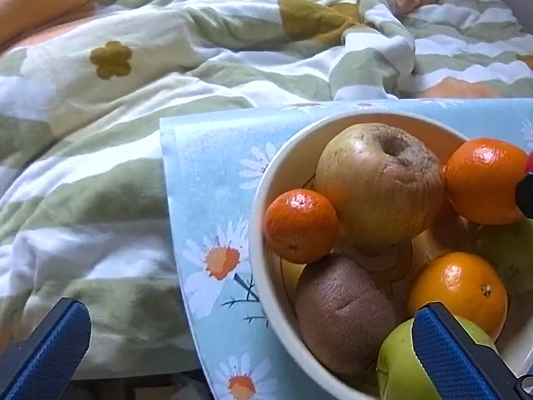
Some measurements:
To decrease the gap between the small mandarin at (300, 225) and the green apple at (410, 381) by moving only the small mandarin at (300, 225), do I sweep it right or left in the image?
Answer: right
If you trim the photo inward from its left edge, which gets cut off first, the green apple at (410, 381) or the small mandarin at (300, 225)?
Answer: the small mandarin
